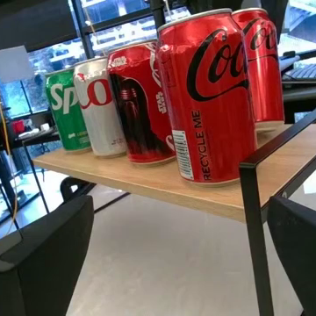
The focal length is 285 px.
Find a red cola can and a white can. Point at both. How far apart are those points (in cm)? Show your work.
Red cola can: pixel (206, 92), depth: about 18.9 cm
White can: pixel (101, 104), depth: about 33.9 cm
Gap across the image: about 9.6 cm
Depth gap = 33.9 - 18.9 = 15.0 cm
Straight-line distance = sqrt(gap across the image^2 + depth gap^2) = sqrt(9.6^2 + 15.0^2) = 17.8 cm
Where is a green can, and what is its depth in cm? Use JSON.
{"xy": [64, 111], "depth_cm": 40.3}
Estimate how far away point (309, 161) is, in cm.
22.5
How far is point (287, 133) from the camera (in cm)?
19.7
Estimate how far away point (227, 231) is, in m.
0.413
